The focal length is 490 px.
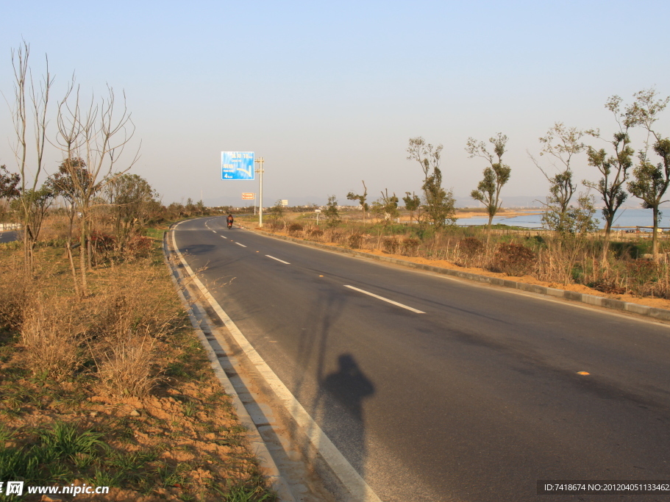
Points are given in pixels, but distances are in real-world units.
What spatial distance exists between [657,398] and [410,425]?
2.54 m

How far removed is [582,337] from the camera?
720 cm

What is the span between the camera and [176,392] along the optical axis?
4.79 m

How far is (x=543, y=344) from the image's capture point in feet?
22.3

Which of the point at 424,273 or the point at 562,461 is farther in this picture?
the point at 424,273

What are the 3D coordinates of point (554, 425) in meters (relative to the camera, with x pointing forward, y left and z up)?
(4.24, -1.87, -1.49)

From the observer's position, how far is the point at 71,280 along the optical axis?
425 inches

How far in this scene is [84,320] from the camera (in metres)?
5.55

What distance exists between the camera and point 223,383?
5223mm

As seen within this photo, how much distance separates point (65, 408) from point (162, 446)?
0.99 meters

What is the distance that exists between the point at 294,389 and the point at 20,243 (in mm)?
13110

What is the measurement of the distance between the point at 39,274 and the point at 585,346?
9616 millimetres

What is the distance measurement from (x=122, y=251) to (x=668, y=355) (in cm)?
1454

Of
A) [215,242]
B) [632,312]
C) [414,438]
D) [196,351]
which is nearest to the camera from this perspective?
[414,438]

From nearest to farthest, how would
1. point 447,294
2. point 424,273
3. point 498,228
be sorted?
point 447,294
point 424,273
point 498,228

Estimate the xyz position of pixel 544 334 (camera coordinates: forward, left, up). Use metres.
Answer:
(7.35, -3.10, -1.24)

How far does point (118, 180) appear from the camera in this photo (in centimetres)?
1473

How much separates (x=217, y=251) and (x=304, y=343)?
15.3m

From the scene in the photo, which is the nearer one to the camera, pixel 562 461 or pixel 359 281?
pixel 562 461

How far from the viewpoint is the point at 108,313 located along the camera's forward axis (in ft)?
19.4

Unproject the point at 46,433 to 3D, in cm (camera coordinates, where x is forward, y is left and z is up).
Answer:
(339, 199, -126)

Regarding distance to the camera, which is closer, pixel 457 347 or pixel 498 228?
pixel 457 347

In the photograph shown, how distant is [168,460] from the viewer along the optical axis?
3434mm
